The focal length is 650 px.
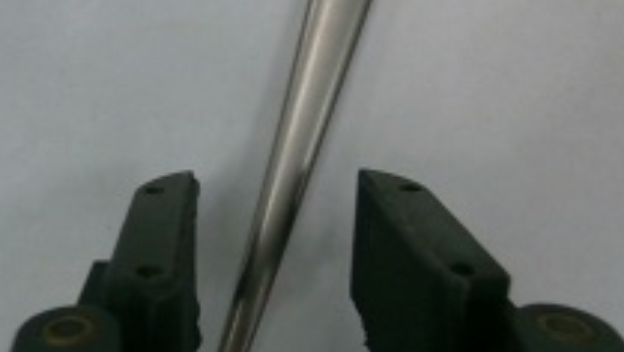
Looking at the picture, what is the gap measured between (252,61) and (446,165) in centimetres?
4.1

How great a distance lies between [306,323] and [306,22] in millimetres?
56

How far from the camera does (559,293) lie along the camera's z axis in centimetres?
12.8

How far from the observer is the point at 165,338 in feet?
0.225

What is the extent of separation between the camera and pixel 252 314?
0.391ft

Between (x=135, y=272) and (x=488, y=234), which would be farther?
(x=488, y=234)

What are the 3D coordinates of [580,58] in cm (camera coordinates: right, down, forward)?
(4.9, -2.2, 12.8)

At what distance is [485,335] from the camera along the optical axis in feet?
0.248

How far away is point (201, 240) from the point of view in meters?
0.118

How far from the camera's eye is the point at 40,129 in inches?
4.45

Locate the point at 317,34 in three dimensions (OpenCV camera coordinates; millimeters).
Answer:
(1, -26, 120)

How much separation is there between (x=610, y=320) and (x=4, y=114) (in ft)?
0.392

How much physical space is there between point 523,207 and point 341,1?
0.051 m

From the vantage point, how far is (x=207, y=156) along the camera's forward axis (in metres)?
0.118

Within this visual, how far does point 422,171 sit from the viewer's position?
0.124m

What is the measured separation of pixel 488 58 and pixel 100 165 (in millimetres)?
74

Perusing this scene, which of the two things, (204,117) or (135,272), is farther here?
(204,117)

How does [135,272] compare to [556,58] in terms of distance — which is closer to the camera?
[135,272]

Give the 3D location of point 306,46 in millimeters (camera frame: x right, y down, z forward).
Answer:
(-2, -24, 120)

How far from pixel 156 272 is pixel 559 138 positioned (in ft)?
0.282

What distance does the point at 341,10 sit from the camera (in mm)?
120
